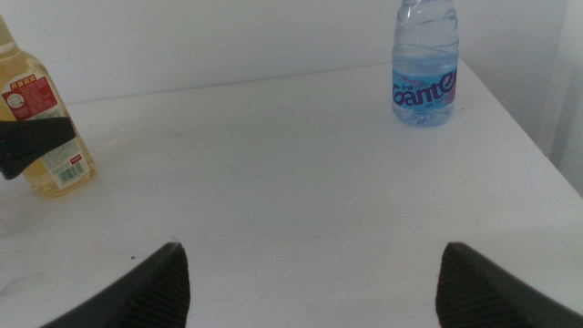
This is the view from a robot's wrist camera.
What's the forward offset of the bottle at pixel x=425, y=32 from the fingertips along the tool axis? 12.7 inches
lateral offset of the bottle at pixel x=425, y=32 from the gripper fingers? right: 4.9 inches
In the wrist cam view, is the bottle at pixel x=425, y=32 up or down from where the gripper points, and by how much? up: 2.2 inches
